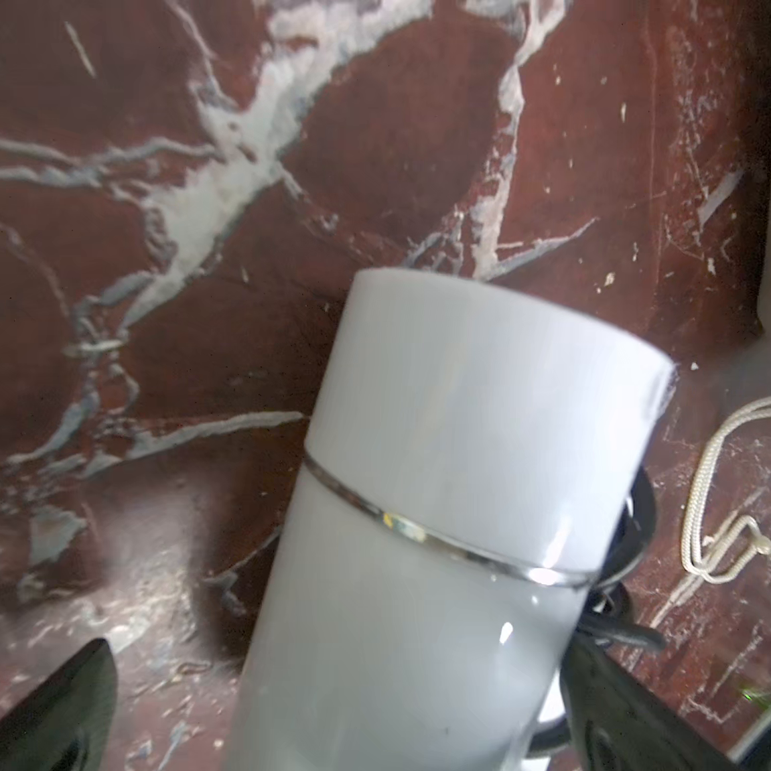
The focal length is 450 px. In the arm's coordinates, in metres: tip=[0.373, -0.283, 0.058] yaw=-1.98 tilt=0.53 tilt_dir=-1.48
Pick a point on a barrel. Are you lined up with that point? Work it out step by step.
Barrel: pixel (461, 453)
Where the gripper would land: (337, 655)
Offset right in the picture ~ 0.014 m
Offset up in the picture ~ 0.046 m
Picture right, in the arm's axes = (cos(yaw), sin(yaw)) = (cos(-1.98), sin(-1.98)) = (-0.398, -0.917)
Picture up, in the arm's axes = (-sin(yaw), cos(yaw)) = (0.917, -0.398)
Move = offset right * picture right + offset up * picture up = 0.014 * (-0.398, -0.917) + 0.046 * (0.917, -0.398) = (0.037, -0.031) m
New position = tip + move = (0.373, -0.283) + (0.037, -0.031) = (0.410, -0.314) m
Length of the move = sqrt(0.037**2 + (-0.031)**2) = 0.048 m
Lined up (within 0.02 m)? 0.048 >= 0.02, so no
